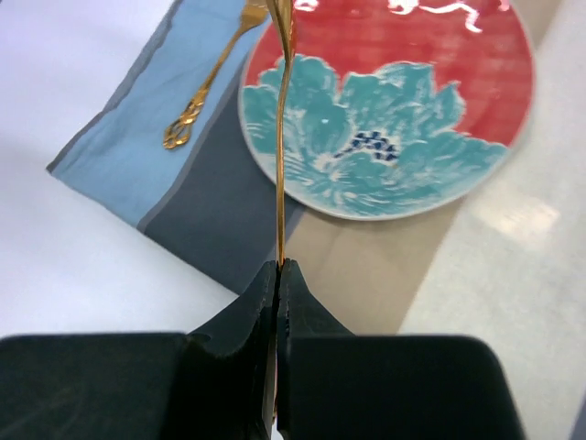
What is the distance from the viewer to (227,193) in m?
0.302

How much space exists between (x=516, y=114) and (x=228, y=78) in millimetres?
231

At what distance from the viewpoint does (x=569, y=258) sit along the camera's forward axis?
0.232 metres

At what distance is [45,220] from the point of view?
35.8cm

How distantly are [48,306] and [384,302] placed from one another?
30.8cm

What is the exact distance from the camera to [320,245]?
0.907 feet

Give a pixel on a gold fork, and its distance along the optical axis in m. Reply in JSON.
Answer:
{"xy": [206, 82], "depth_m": 0.329}

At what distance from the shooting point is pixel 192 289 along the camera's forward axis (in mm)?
302

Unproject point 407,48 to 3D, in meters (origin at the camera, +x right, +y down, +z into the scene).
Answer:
(0.089, -0.138, 0.283)

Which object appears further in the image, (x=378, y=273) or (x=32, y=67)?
(x=32, y=67)

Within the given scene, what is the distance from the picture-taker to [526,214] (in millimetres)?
243

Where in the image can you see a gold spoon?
(280, 137)

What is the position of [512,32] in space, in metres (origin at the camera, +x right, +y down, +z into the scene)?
(0.154, -0.135, 0.253)

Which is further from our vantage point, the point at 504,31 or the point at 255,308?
the point at 504,31

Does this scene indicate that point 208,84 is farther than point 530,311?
Yes

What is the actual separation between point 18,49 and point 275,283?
484 mm

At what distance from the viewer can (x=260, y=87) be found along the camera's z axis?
0.978 feet

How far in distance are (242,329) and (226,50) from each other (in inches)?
12.34

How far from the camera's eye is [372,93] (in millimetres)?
285
